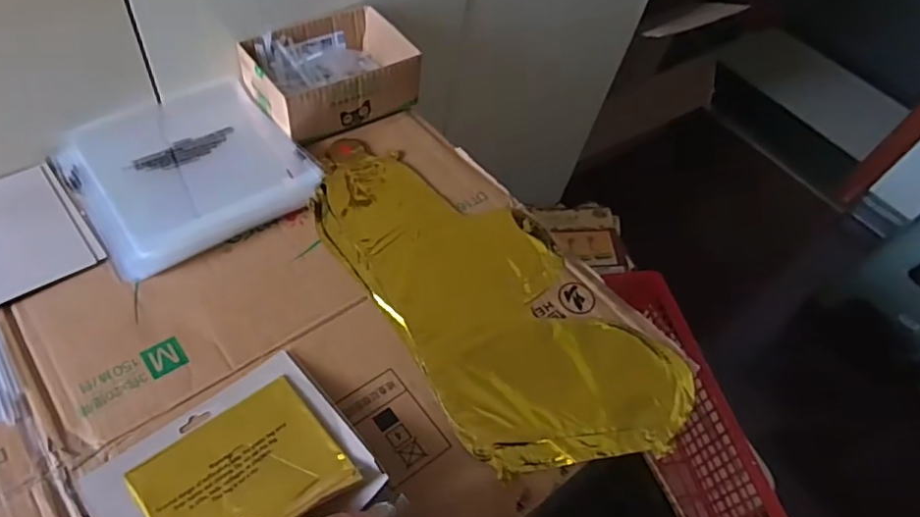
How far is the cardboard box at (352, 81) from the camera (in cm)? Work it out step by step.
Endpoints: (253, 100), (418, 48)
Actual span ≈ 20.9 cm
Span in pixels = √((418 − 253)² + (100 − 48)²) = 173 px
Focal length ≈ 580 px
Depth = focal length × actual span ÷ span in pixels = 580 × 20.9 ÷ 173 = 70.1 cm
